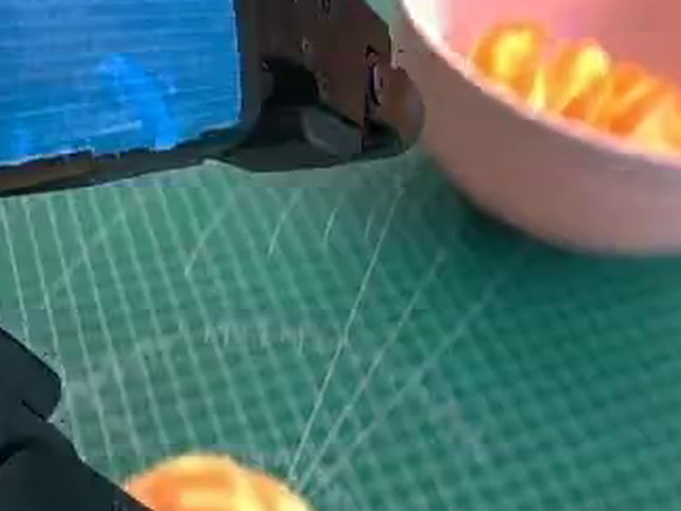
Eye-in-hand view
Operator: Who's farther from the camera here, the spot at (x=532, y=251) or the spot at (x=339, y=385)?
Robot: the spot at (x=532, y=251)
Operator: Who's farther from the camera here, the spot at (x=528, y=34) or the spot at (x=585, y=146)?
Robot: the spot at (x=528, y=34)
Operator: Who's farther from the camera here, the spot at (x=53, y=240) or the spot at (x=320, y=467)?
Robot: the spot at (x=53, y=240)
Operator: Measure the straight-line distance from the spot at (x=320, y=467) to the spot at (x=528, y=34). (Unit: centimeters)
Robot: around 21.4 cm
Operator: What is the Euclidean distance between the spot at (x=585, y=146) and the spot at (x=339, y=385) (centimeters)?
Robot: around 12.1 cm
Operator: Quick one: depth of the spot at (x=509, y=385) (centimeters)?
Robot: around 32.4 cm
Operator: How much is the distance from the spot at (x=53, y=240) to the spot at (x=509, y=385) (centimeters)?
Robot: around 19.2 cm
